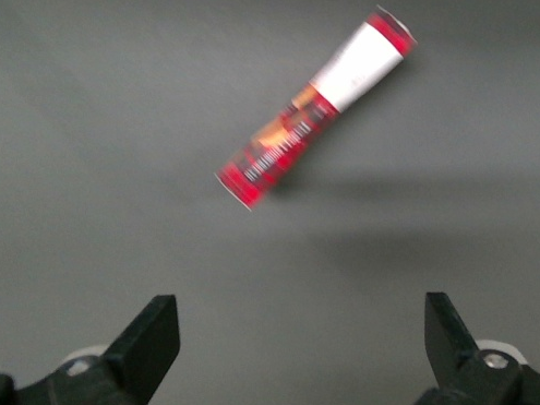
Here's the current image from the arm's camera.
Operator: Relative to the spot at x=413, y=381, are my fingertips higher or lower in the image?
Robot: higher
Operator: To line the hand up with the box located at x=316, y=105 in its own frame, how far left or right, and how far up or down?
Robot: right 0.2 cm; up 6.6 cm
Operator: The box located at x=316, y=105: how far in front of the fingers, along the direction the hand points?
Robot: 22.1 cm
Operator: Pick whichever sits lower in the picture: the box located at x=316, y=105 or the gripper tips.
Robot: the gripper tips
